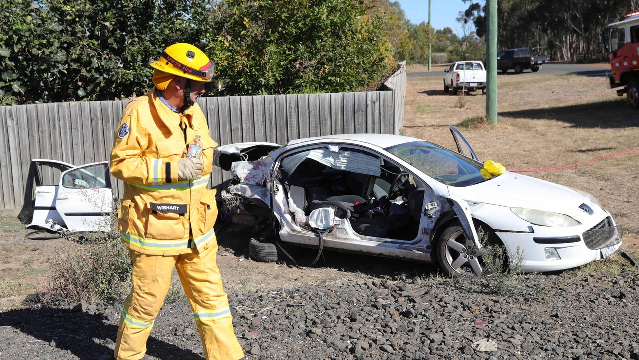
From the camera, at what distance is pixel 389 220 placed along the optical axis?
6160 mm

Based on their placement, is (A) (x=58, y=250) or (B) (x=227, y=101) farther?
(B) (x=227, y=101)

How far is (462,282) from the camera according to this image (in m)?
5.15

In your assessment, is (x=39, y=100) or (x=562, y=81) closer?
(x=39, y=100)

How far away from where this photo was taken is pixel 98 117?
914 cm

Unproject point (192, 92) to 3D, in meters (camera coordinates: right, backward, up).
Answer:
(-0.76, -3.47, 0.52)

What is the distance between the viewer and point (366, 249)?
6.00 m

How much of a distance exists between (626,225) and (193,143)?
19.5ft

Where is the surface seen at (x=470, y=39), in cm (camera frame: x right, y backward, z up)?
(1953, -7481, 1818)

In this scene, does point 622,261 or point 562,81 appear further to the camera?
point 562,81

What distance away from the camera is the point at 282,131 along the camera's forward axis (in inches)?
363

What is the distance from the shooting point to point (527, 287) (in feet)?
15.9

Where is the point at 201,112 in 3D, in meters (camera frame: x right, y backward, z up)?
(-0.75, -3.69, 0.43)

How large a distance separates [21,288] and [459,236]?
177 inches

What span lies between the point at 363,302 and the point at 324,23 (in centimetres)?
679

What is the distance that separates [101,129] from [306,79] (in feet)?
12.2

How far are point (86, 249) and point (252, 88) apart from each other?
5.30 meters

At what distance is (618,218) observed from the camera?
7.55 m

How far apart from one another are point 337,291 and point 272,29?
669 cm

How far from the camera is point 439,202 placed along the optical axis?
5.58 m

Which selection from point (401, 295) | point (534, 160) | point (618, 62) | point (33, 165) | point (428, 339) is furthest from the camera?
point (618, 62)

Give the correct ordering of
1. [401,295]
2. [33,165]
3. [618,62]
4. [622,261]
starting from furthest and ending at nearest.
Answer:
1. [618,62]
2. [33,165]
3. [622,261]
4. [401,295]

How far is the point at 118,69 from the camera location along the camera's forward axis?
10.5 meters
